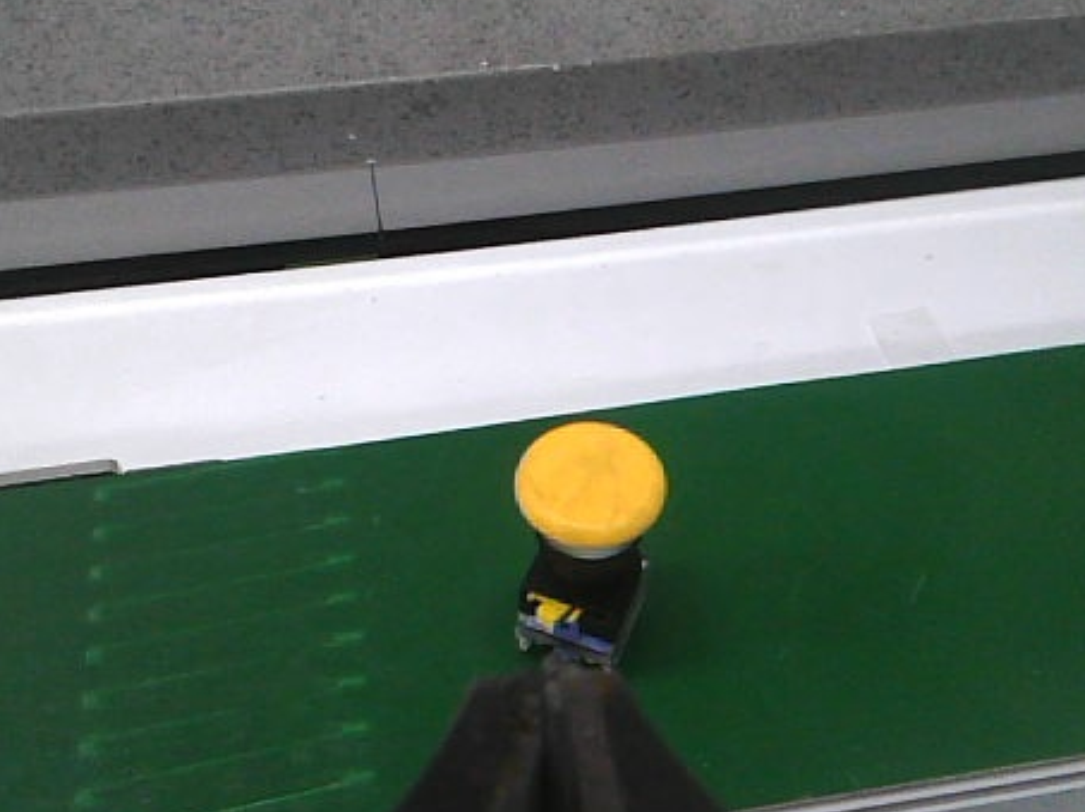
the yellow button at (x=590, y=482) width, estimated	38 mm
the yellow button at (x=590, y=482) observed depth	299 mm
